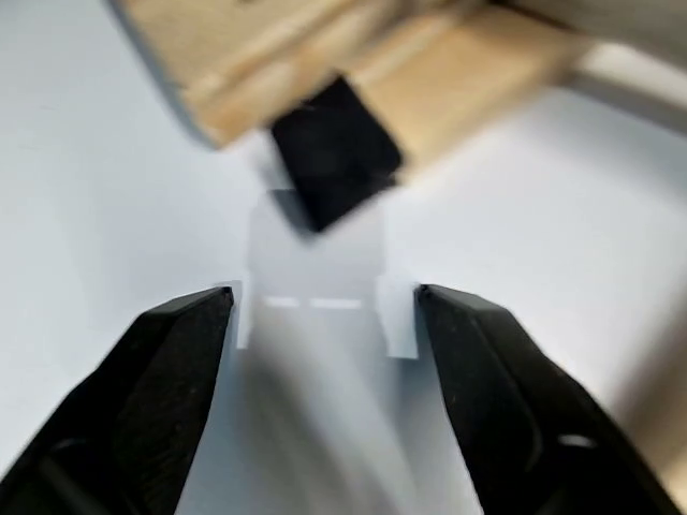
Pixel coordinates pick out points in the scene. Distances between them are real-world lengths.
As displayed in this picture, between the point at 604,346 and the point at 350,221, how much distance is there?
83mm

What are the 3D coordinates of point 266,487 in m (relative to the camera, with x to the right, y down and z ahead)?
(-0.020, 0.059, 0.091)

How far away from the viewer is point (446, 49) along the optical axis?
0.108 m

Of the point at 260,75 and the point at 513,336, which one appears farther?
the point at 260,75

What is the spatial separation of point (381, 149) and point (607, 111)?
84 mm

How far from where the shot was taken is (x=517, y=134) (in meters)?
0.113

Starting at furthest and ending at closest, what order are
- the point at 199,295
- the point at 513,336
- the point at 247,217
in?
the point at 247,217 > the point at 199,295 > the point at 513,336

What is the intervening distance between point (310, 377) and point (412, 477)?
3.9cm

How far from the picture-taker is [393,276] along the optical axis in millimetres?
106

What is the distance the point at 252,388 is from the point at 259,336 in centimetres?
1.6

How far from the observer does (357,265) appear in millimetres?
108

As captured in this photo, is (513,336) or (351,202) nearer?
(513,336)

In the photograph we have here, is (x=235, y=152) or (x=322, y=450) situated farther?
(x=235, y=152)

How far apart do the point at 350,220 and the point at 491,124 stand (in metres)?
0.059

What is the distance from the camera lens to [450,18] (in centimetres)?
11.0

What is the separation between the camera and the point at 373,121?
96mm

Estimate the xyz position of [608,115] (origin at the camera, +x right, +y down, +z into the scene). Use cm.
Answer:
(9.3, -5.5, 11.1)

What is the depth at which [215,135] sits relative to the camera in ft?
0.391

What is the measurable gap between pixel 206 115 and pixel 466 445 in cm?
12.6

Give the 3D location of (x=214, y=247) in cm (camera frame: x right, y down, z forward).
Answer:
(-4.3, -1.0, 11.4)

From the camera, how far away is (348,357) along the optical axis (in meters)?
0.100

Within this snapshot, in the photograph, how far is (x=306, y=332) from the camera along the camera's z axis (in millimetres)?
104

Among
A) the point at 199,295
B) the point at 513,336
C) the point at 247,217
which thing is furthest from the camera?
the point at 247,217
